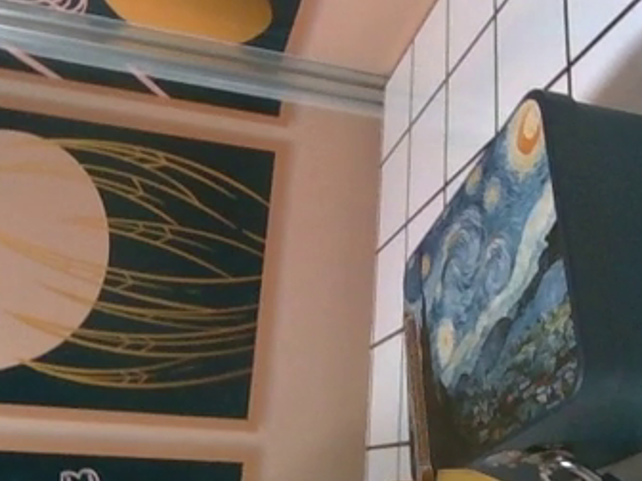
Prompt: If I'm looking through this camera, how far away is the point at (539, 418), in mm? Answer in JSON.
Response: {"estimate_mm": 255}

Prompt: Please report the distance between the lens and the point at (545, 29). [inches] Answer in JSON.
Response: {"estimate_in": 18.1}

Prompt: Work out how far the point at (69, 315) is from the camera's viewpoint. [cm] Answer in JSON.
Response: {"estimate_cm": 79.8}

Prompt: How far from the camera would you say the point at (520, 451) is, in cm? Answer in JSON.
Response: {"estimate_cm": 29.1}

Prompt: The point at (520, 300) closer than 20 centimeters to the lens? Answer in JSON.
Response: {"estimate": false}

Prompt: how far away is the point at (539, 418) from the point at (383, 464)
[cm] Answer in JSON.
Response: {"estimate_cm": 45.1}

